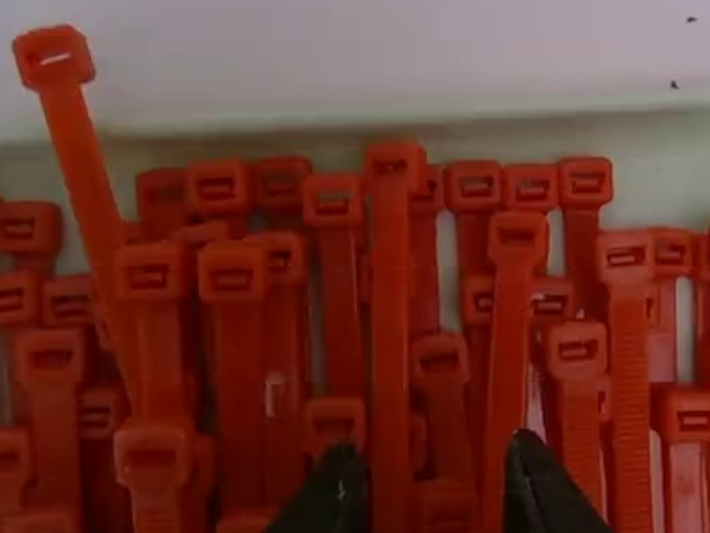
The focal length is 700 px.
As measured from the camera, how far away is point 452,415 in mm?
109

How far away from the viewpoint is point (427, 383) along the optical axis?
110mm

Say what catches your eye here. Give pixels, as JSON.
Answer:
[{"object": "tie heads", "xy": [395, 160]}]

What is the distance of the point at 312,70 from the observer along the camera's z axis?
0.124 m

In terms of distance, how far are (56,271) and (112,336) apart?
0.020m

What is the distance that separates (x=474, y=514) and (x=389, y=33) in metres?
0.081

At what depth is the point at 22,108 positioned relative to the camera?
12.6 centimetres

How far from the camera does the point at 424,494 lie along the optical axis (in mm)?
105

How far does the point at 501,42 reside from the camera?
12.2 centimetres

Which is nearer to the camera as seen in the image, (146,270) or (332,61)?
(146,270)

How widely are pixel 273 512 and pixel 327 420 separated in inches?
1.36

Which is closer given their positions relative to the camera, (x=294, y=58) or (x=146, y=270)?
(x=146, y=270)

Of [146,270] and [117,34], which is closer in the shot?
[146,270]

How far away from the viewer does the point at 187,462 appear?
0.096 metres

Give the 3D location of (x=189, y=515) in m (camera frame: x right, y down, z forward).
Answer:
(-0.022, 0.034, 0.101)

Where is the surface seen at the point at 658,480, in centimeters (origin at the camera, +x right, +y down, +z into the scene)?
(4.9, 3.4, 11.0)

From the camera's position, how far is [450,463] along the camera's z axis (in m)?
0.109

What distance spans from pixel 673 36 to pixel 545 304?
56 mm
